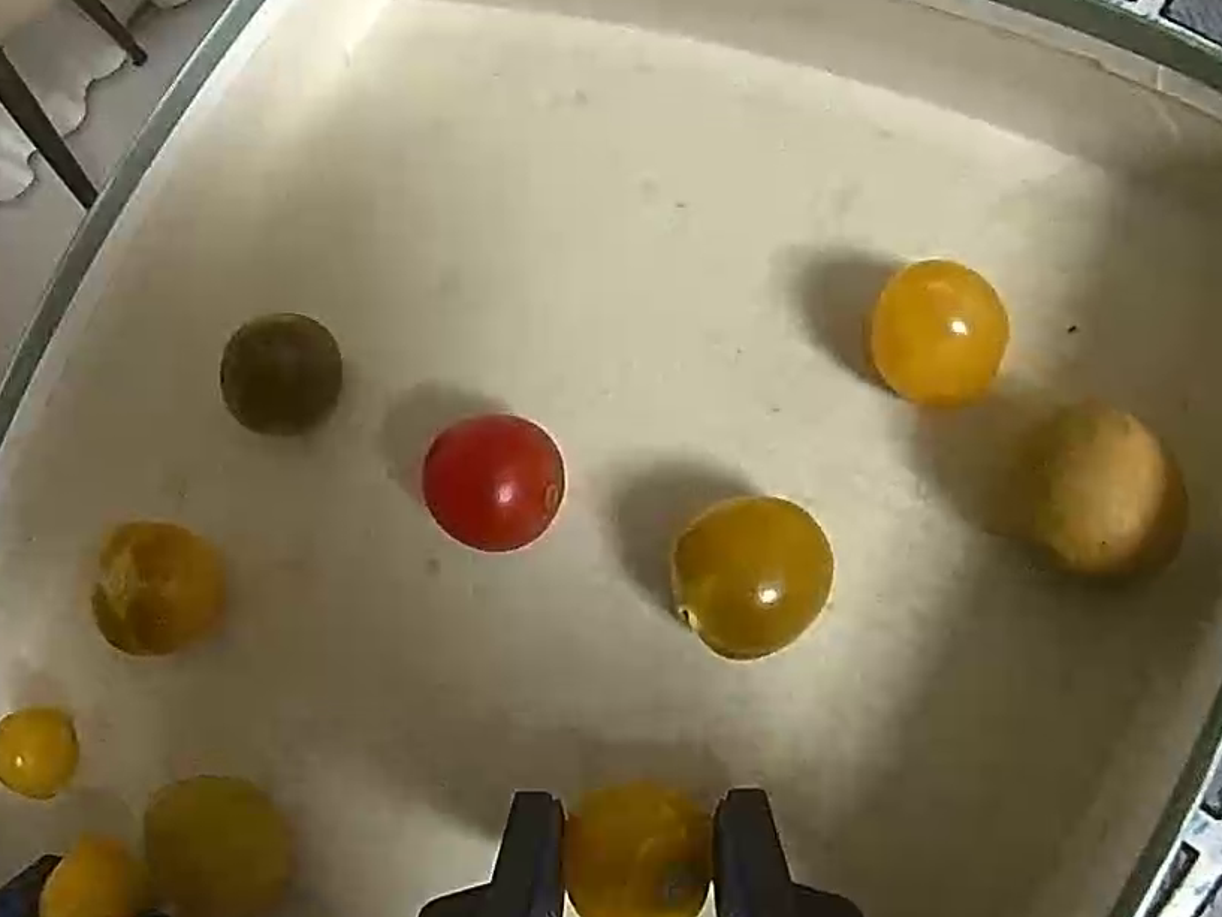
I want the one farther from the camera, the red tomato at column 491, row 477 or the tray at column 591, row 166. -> the tray
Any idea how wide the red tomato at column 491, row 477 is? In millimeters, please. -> approx. 21 mm
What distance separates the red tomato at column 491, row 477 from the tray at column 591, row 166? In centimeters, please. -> approx. 6.9 cm
